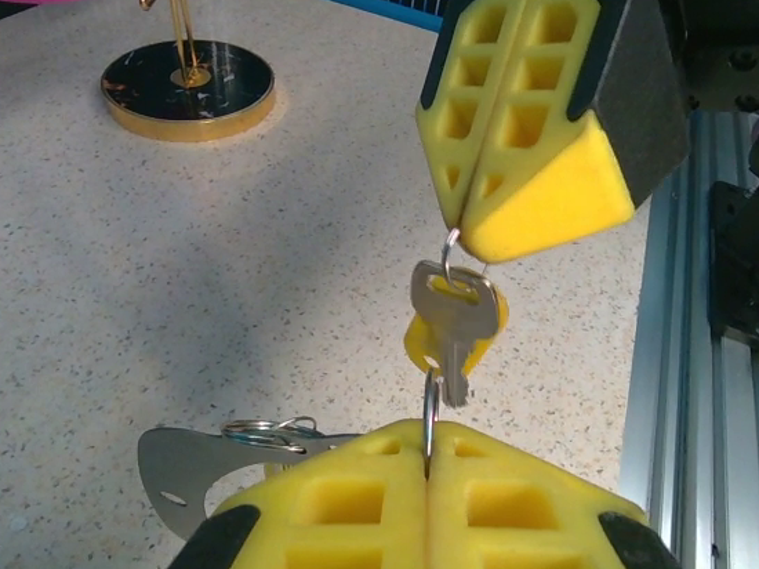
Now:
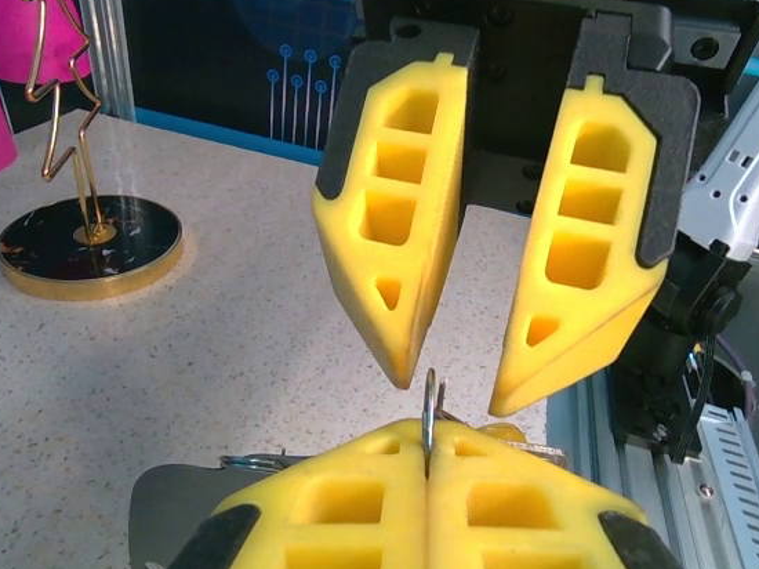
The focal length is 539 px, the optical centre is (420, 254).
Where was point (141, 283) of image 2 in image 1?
[235, 130]
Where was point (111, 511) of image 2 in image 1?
[209, 334]
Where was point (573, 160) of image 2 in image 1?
moved
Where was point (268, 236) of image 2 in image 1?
[359, 93]
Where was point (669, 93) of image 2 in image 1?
moved
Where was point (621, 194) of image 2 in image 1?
moved
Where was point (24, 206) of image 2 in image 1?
[124, 46]
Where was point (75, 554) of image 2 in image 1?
[179, 365]
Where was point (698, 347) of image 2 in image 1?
out of view
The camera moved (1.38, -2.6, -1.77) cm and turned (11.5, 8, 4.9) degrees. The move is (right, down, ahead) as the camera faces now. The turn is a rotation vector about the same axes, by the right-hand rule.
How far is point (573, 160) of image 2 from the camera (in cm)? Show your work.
Match in image 1: it moved, so can't triangulate
Depth ≈ 11.0 cm
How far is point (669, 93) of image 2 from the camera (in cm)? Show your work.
Match in image 1: it moved, so can't triangulate
Depth ≈ 10.5 cm
